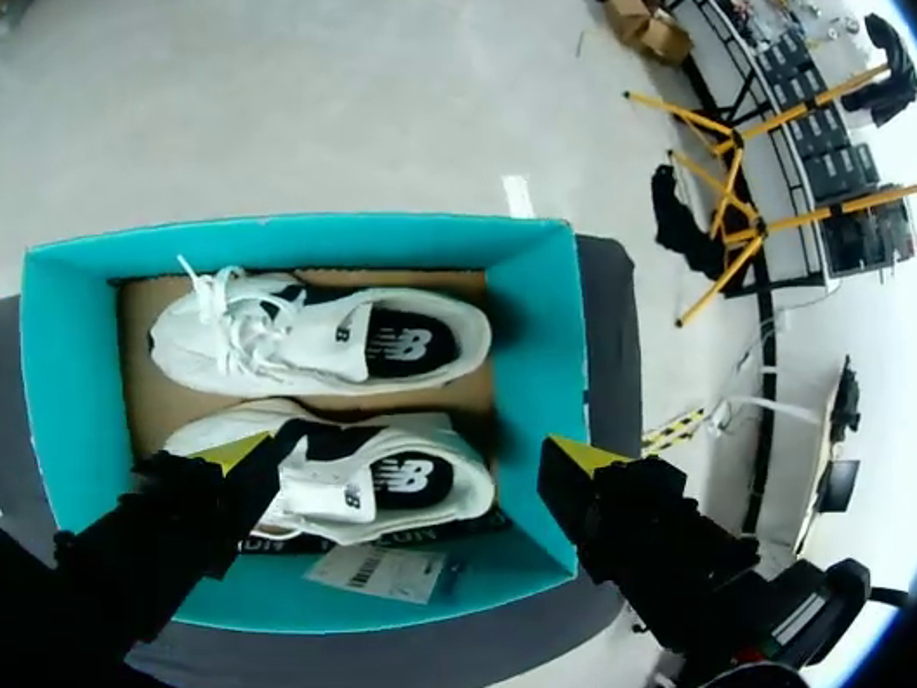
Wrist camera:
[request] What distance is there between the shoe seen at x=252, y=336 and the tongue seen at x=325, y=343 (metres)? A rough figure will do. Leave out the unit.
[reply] 0.06
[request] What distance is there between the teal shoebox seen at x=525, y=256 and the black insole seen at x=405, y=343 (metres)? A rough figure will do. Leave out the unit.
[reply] 0.12
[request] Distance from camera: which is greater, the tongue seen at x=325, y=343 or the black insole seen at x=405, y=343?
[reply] black insole
